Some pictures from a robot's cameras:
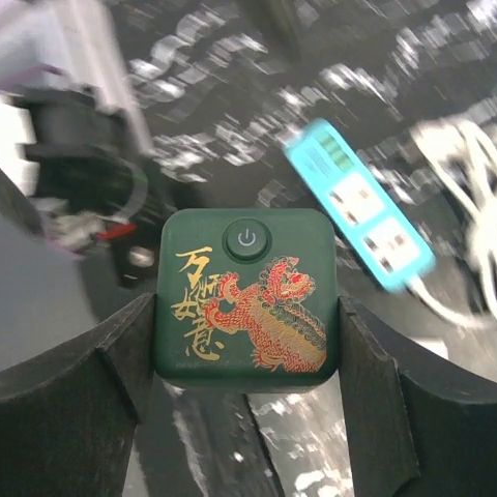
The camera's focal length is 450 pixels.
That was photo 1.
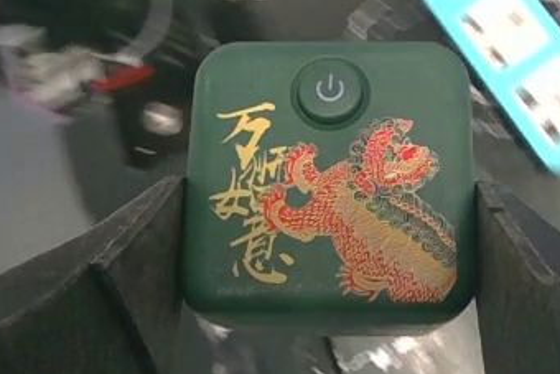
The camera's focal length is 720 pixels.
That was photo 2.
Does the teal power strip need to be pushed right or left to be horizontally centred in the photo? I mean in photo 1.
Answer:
Left
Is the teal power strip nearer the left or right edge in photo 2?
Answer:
Right
